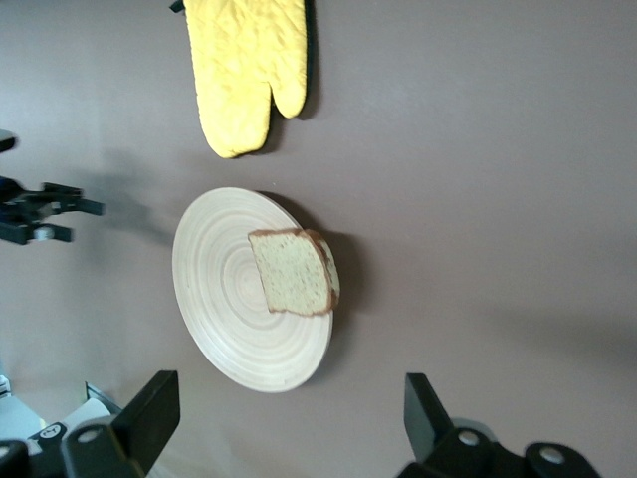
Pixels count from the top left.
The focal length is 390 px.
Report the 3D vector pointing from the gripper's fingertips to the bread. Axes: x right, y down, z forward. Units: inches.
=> (-0.8, -1.5, 11.5)
